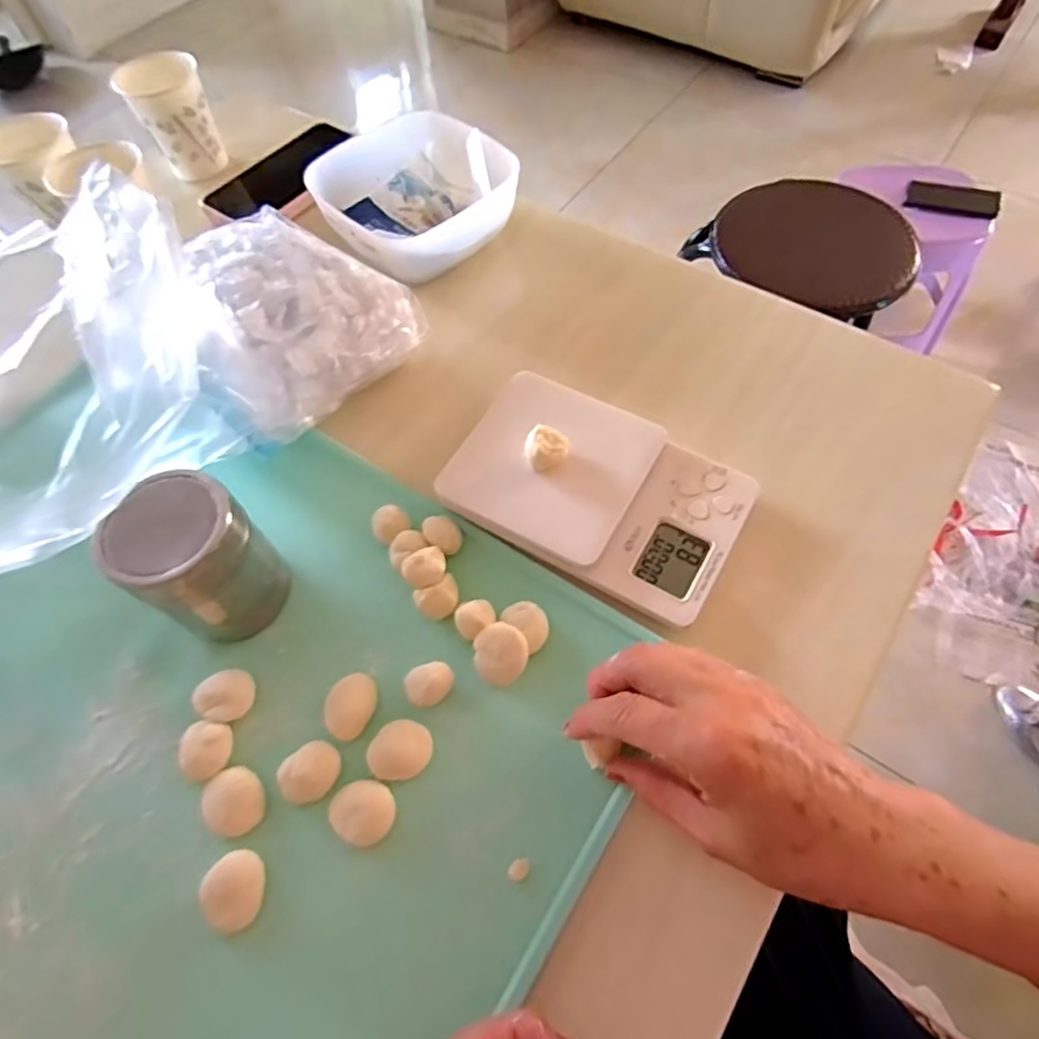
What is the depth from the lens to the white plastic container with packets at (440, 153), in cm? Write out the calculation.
Edge pixels: (342, 240), (497, 141)
Physical span across the view ≈ 15.7 cm
Span in pixels = √((497 − 342)² + (240 − 141)²) = 184 px
Focal length ≈ 620 px
Depth = focal length × physical span / span in pixels = 620 × 15.7 / 184 = 52.9 cm
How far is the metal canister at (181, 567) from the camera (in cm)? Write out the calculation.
Edge pixels: (127, 494), (264, 630)
Physical span across the view ≈ 10.8 cm
Span in pixels = √((264 − 127)² + (630 − 494)²) = 193 px
Depth = focal length × physical span / span in pixels = 620 × 10.8 / 193 = 34.7 cm
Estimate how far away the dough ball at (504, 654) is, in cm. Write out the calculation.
Edge pixels: (501, 621), (501, 687)
Physical span across the view ≈ 3.7 cm
Span in pixels = 687 − 621 = 66 px
Depth = focal length × physical span / span in pixels = 620 × 3.7 / 66 = 34.8 cm
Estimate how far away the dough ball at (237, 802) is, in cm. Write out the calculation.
Edge pixels: (233, 766), (233, 838)
Physical span across the view ≈ 3.8 cm
Span in pixels = 838 − 766 = 72 px
Depth = focal length × physical span / span in pixels = 620 × 3.8 / 72 = 32.7 cm
